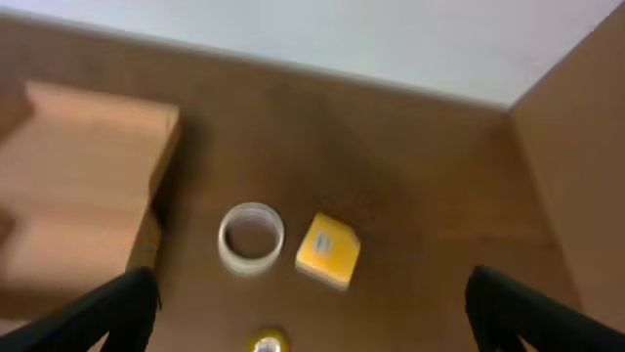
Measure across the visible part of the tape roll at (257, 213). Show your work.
Actual span ≈ 10.6 cm
Edge pixels: (250, 202), (250, 275)
Span in pixels = 275 − 202 = 73 px
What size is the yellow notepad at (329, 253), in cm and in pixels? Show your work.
Actual span ≈ 8.9 cm
Edge pixels: (318, 278), (344, 224)
Span in pixels = √((344 − 318)² + (278 − 224)²) = 60 px
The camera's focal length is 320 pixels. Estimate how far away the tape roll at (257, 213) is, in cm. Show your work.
Distance = focal length × actual span / span in pixels = 320 × 10.6 / 73 = 46.5 cm
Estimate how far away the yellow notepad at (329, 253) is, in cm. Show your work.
Distance = focal length × actual span / span in pixels = 320 × 8.9 / 60 = 47.5 cm
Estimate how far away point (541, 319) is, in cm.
6.6
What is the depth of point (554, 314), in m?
0.064
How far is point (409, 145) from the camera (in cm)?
62.5
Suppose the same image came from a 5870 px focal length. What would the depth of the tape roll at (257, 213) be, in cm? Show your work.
Distance = focal length × actual span / span in pixels = 5870 × 10.6 / 73 = 852.4 cm
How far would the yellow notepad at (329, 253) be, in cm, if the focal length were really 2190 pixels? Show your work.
Distance = focal length × actual span / span in pixels = 2190 × 8.9 / 60 = 324.9 cm
